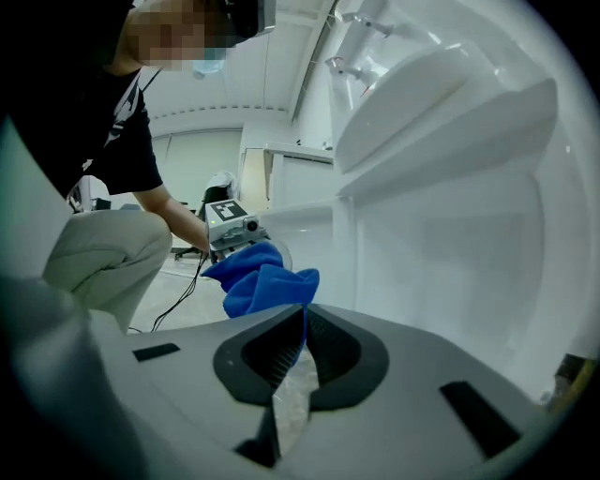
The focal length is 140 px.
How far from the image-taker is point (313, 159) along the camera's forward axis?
785mm

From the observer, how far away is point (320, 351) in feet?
0.274

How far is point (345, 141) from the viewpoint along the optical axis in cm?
15.9

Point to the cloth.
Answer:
(259, 280)

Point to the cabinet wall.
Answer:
(451, 206)

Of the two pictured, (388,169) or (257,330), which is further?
(388,169)

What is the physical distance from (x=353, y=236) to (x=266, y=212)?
0.274 metres

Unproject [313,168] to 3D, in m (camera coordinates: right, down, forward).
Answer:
(0.073, -0.402, 0.782)

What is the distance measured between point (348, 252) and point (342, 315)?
0.603ft

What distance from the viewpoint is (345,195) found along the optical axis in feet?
0.809

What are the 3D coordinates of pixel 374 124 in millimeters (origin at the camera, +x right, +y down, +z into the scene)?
(73, -113, 110)

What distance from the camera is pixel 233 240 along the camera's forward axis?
0.789 feet

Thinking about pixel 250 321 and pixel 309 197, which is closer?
pixel 250 321

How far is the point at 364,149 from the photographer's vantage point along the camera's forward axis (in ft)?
0.481

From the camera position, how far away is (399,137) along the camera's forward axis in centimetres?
10.0

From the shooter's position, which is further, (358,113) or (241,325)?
(358,113)

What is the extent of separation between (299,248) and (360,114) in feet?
1.071

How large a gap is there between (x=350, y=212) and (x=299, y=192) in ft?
1.786

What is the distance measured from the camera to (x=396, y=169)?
12.9 cm
